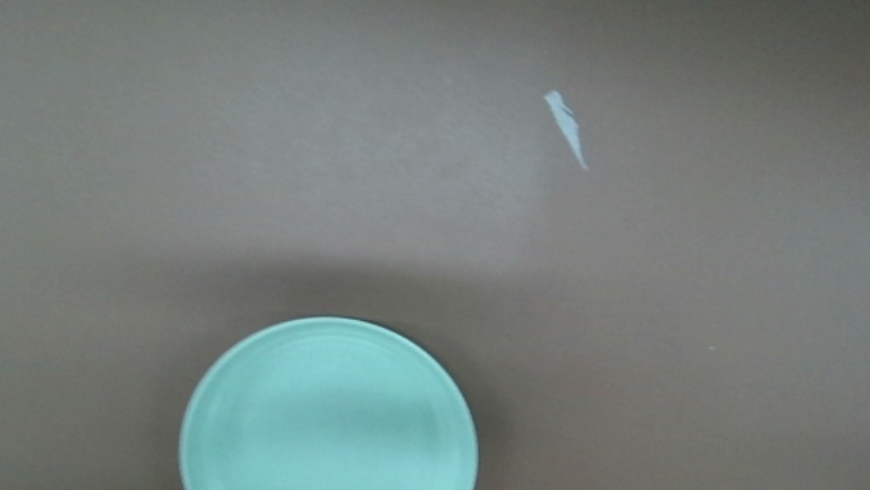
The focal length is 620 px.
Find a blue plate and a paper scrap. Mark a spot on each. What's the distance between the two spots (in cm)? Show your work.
Blue plate: at (330, 436), depth ≈ 43.4 cm
Paper scrap: at (563, 115), depth ≈ 40.1 cm
Difference in the image plane ≈ 26.6 cm
Depth difference = 43.4 − 40.1 = 3.3 cm
Distance = √(difference in the image plane² + depth difference²) = √(26.6² + 3.3²) = 26.8 cm
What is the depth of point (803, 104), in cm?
40.5
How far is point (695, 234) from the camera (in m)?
0.420
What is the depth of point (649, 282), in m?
0.425
